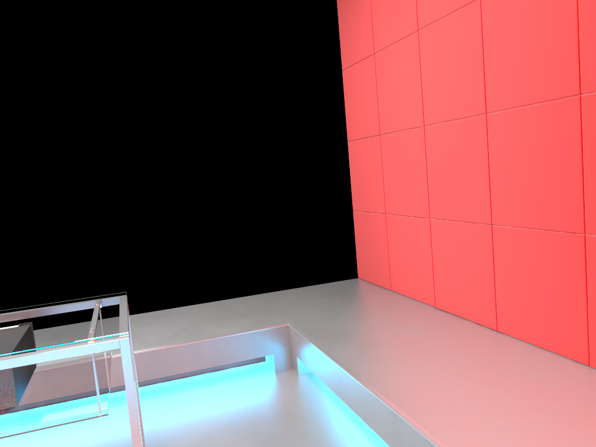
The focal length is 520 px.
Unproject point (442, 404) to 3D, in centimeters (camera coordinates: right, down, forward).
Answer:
(49, 61, 174)

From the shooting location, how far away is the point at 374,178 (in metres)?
3.38

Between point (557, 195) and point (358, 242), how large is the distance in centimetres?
186

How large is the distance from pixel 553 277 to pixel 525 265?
0.50ft

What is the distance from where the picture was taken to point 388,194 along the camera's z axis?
10.6ft

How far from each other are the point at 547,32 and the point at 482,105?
441mm

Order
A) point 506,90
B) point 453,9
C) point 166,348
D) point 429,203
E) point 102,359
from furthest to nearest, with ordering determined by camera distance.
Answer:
point 429,203, point 166,348, point 453,9, point 506,90, point 102,359

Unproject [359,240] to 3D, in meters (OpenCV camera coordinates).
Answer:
(0.44, 0.12, 3.70)

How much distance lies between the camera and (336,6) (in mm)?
3613

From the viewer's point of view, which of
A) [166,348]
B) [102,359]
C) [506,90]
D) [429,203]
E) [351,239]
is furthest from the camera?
[351,239]

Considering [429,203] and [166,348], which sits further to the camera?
[429,203]

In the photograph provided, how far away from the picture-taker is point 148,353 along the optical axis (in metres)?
2.57

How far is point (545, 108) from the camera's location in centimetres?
198

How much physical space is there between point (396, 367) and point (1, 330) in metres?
1.41

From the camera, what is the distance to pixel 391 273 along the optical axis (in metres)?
3.31

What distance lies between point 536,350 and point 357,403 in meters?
0.79

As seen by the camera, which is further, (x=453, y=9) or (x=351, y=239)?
(x=351, y=239)

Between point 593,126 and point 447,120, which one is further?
point 447,120

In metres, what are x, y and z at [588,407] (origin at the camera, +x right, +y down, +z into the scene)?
(0.91, 0.58, 1.63)

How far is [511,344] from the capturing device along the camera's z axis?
222cm

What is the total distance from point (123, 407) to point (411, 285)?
1716 mm

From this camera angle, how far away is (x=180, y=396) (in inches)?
102

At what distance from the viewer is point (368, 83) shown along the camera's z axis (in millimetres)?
3316
